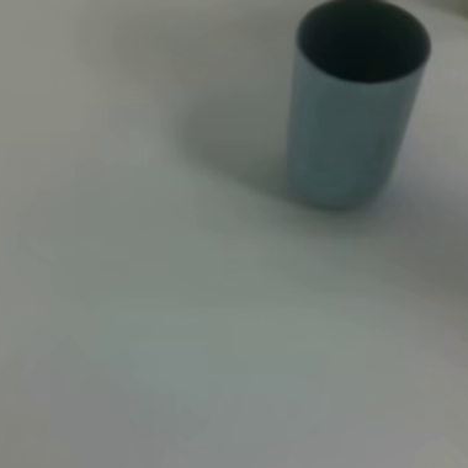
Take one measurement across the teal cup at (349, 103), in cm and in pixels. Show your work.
Physical size ≈ 6.0 cm
Opposite edges: (292, 98), (411, 110)
Size in the image = sqrt((411 - 292)^2 + (110 - 98)^2) = 120 px
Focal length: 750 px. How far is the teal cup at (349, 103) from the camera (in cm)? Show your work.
Distance from the camera = focal length * physical size / size in the image = 750 * 6.0 / 120 = 37.5 cm
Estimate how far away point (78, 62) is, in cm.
51.1
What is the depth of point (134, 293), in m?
0.388
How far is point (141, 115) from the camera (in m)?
0.478
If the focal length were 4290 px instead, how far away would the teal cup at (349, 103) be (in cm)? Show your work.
Distance from the camera = focal length * physical size / size in the image = 4290 * 6.0 / 120 = 214.5 cm
